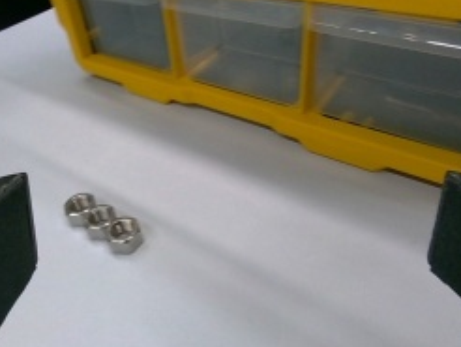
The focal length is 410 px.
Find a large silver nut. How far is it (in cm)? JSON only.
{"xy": [124, 227], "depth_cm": 25.8}
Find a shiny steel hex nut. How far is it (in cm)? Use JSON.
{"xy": [102, 211], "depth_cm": 26.7}
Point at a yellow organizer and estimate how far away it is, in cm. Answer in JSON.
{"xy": [381, 42], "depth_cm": 22.4}
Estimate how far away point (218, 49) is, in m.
0.322
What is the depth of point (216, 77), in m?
0.340
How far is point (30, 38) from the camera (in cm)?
55.3
